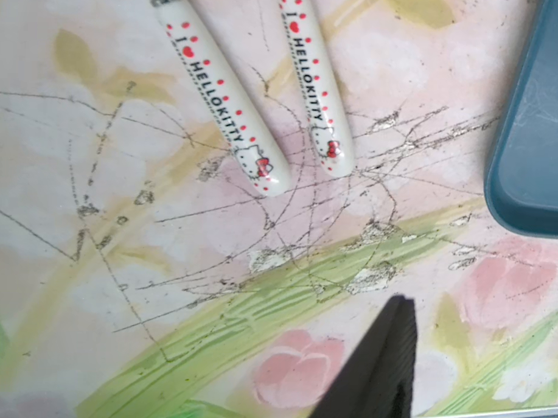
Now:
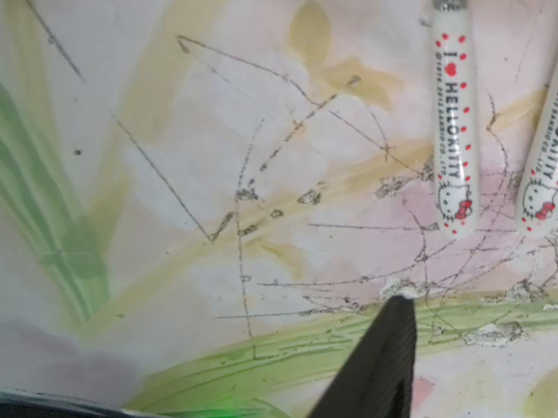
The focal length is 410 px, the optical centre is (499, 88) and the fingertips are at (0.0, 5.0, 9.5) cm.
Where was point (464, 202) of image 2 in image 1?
[260, 160]
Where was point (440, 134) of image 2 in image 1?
[209, 107]
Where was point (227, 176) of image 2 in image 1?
[62, 198]
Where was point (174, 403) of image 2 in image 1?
out of view
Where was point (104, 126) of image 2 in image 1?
out of view
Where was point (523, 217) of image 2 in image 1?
[322, 160]
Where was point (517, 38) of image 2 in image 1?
[249, 13]
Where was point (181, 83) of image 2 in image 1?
out of view
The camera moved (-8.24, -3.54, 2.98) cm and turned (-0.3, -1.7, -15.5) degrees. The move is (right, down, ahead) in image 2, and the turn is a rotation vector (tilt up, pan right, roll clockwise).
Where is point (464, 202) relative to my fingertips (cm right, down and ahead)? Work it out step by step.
Match in image 1: (260, 160)
Lens distortion: small
With the camera's turn undone = (260, 160) rotated by (0.3, 1.7, 15.5) degrees = (266, 93)
Parallax in x = 266 − 464 = -198 px
Pixels from centre = 266 − 499 = -233 px
Depth = (focal length × move right − pixels from centre × move ahead) / parallax = (410 × (-8.24) − (-233) × 2.98) / (-198) = (-3378.4 − (-694.34)) / (-198) = -2684.06 / (-198) = 13.6 cm
Right of the camera ≈ -1.2 cm
Down from the camera ≈ 3.5 cm
Offset = (right, down, depth) − fingertips = (-1.2, 3.5, 13.6) − (0.0, 5.0, 9.5) = (-1.2, -1.5, 4.1) cm
Between the fingers? no
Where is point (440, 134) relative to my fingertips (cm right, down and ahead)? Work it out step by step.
Match in image 1: (209, 107)
Lens distortion: small
With the camera's turn undone = (209, 107) rotated by (0.3, 1.7, 15.5) degrees = (232, 29)
Parallax in x = 232 − 440 = -208 px
Pixels from centre = 232 − 499 = -267 px
Depth = (focal length × move right − pixels from centre × move ahead) / parallax = (410 × (-8.24) − (-267) × 2.98) / (-208) = (-3378.4 − (-795.66)) / (-208) = -2582.74 / (-208) = 12.4 cm
Right of the camera = (x − centre x) × depth / focal length = (440 − 499) × 12.4 / 410 = -1.8 cm
Down from the camera = (y − centre y) × depth / focal length = (134 − 88) × 12.4 / 410 = 1.4 cm
Offset = (right, down, depth) − fingertips = (-1.8, 1.4, 12.4) − (0.0, 5.0, 9.5) = (-1.8, -3.6, 2.9) cm
Between the fingers? no
